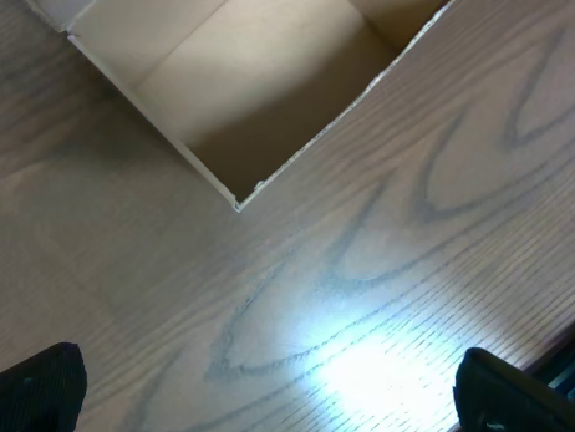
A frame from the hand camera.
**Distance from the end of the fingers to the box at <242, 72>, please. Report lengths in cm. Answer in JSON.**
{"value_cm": 28}

